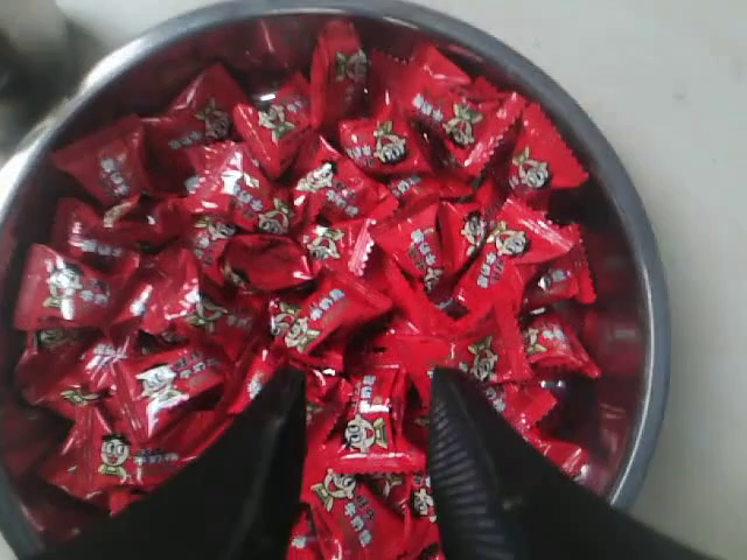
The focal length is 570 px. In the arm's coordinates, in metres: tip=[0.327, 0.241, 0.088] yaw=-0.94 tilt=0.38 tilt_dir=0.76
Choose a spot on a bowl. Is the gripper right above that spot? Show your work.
Bowl: pixel (618, 350)
Going straight down, the gripper lands at: (377, 350)
Gap right in the image ~ 0.083 m
Gap up in the image ~ 0.003 m
Image right, in the arm's axes = (cos(yaw), sin(yaw)) = (cos(-0.94), sin(-0.94)) = (0.590, -0.808)
Image up, in the arm's axes = (-sin(yaw), cos(yaw)) = (0.808, 0.590)
Move = gap right * image right + gap up * image up = 0.083 * (0.590, -0.808) + 0.003 * (0.808, 0.590) = (0.051, -0.065) m
Target = tip + move = (0.327, 0.241) + (0.051, -0.065) = (0.378, 0.176) m
Distance to move = sqrt(0.051**2 + (-0.065)**2) = 0.083 m
Lined up (within 0.02 m)? 0.083 >= 0.02, so no
